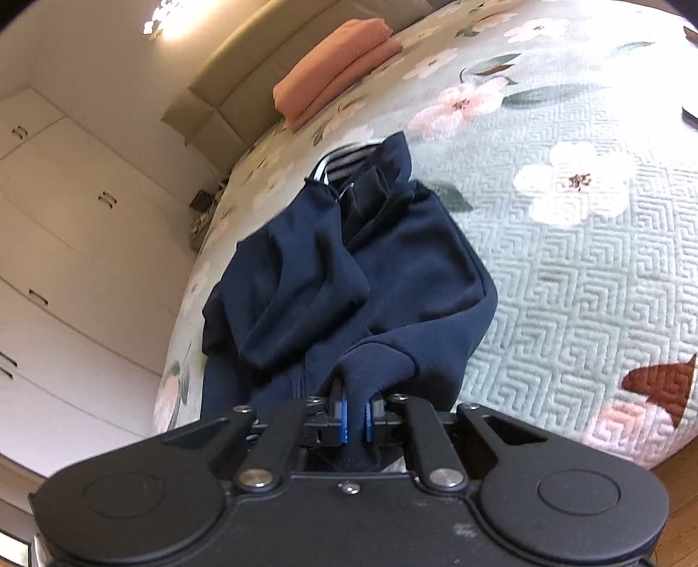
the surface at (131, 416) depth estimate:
116.5 cm
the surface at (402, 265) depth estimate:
34.5 cm
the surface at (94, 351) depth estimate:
115.1 cm
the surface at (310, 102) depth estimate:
115.9 cm
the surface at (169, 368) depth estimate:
80.4 cm
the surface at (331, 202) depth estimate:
48.4 cm
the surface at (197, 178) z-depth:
203.7 cm
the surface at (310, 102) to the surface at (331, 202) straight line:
97.5 cm
